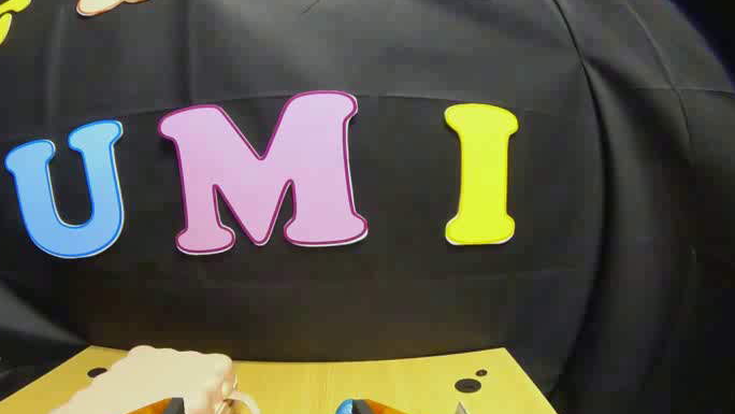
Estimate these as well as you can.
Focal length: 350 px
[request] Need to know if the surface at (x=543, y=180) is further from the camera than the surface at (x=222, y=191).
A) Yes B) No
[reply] A
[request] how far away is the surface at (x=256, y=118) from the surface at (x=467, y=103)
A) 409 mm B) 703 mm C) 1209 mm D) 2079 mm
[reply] A
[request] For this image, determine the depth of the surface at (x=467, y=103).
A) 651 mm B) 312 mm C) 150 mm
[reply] A
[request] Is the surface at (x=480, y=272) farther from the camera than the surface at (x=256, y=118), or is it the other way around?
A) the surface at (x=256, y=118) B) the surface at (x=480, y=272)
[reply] B
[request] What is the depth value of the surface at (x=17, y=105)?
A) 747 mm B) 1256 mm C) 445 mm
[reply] C
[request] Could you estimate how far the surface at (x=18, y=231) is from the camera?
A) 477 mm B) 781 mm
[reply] A
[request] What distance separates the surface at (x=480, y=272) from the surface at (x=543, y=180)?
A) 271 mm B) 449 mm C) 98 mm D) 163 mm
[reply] A
